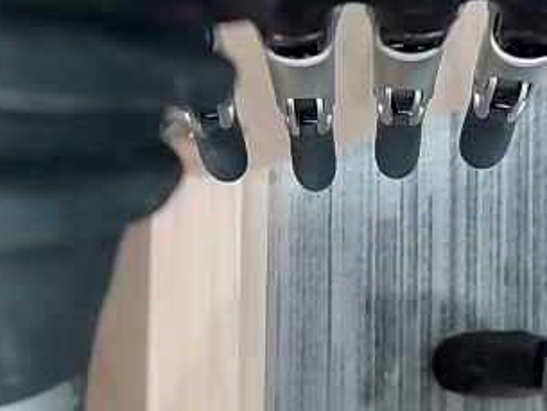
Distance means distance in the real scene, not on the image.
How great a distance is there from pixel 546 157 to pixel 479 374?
23.6 cm

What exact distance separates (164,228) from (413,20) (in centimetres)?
52.1

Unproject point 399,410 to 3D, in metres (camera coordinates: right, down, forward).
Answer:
(0.136, 0.219, 0.577)

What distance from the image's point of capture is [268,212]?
2.199 ft

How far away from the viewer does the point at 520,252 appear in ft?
1.890

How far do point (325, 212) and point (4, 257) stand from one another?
0.618 metres

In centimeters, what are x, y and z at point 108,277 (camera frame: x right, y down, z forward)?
(-1.8, 0.8, 6.0)

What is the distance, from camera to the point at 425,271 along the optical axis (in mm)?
604

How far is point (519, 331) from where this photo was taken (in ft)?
1.820

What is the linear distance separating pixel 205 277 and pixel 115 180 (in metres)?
0.554

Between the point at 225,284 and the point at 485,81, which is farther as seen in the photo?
the point at 225,284

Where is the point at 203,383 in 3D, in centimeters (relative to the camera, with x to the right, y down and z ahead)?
(-7.4, 18.6, 57.2)

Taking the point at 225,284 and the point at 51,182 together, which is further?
the point at 225,284

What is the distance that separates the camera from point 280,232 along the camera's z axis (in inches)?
26.44

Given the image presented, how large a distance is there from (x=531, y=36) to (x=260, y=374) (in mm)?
552

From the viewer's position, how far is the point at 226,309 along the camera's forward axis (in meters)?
0.583

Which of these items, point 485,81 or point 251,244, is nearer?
point 485,81

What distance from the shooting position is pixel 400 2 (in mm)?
80

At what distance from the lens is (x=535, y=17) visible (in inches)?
3.92

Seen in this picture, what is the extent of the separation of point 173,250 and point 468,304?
323 millimetres

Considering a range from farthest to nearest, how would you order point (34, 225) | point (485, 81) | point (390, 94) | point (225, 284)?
point (225, 284)
point (390, 94)
point (485, 81)
point (34, 225)

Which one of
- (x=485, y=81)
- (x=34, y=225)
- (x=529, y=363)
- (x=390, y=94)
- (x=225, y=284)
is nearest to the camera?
(x=34, y=225)

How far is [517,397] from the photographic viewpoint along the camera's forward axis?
53.5cm
